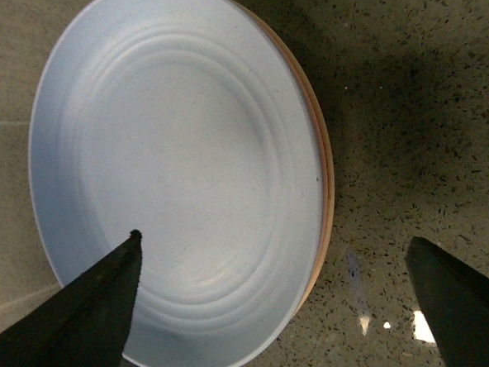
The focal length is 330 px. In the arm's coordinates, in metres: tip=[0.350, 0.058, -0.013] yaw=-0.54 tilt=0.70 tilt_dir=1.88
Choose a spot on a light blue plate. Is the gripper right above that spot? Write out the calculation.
Light blue plate: pixel (170, 161)
Going straight down, the gripper lands at: (317, 220)
Gap right in the image ~ -0.099 m
Gap up in the image ~ 0.020 m
Image right, in the arm's axes = (cos(yaw), sin(yaw)) = (cos(-0.54), sin(-0.54)) = (0.858, -0.514)
Image up, in the arm's axes = (-sin(yaw), cos(yaw)) = (0.514, 0.858)
Move = gap right * image right + gap up * image up = -0.099 * (0.858, -0.514) + 0.020 * (0.514, 0.858) = (-0.075, 0.068) m
Goal = tip + move = (0.350, 0.058) + (-0.075, 0.068) = (0.275, 0.126) m
Length of the move = sqrt((-0.075)**2 + 0.068**2) = 0.101 m
Lined up (within 0.02 m)? 0.101 >= 0.02, so no
